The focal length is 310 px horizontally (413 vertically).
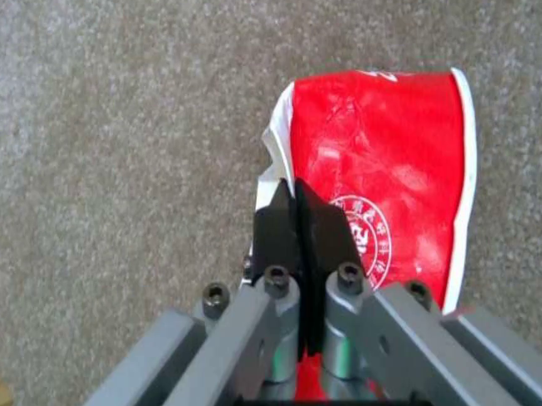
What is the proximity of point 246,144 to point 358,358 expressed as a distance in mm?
118

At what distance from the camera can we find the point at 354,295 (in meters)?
0.090

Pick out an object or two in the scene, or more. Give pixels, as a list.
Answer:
- flattened red paper cup (382,183)

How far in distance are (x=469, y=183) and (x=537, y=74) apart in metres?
0.054

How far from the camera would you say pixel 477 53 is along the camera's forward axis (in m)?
0.155

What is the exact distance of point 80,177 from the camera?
0.215m

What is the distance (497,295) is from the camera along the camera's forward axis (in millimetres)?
141

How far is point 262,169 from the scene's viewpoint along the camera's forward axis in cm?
17.8

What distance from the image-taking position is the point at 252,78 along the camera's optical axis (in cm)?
18.6

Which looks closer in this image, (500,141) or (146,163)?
(500,141)

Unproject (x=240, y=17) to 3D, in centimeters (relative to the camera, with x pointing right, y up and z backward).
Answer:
(-1.9, 8.9, -19.4)

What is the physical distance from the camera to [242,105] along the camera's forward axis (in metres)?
0.187

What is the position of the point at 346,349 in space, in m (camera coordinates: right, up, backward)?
(0.023, -0.033, -0.092)

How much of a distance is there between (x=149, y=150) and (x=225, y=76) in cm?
6.4

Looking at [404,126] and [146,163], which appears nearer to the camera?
[404,126]

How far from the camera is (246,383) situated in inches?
2.81

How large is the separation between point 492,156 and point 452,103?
28 mm
